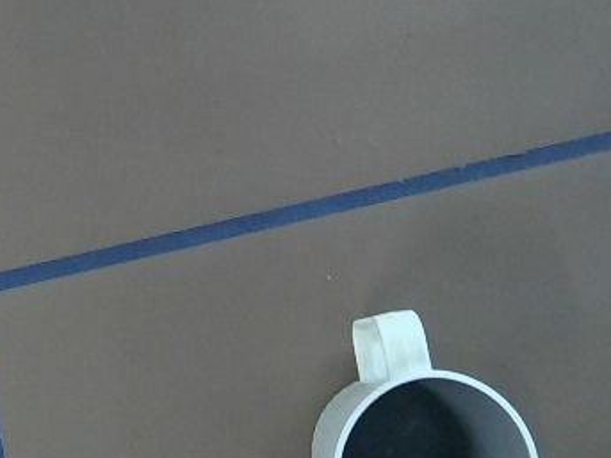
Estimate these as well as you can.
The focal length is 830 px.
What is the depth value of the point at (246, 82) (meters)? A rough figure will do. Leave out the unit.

0.44

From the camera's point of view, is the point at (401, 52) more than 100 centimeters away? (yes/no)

no

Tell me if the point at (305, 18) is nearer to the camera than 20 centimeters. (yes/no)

no

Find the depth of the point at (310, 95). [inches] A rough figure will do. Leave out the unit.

17

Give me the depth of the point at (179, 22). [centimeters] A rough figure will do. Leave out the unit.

44

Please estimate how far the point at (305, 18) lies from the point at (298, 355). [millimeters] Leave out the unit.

179

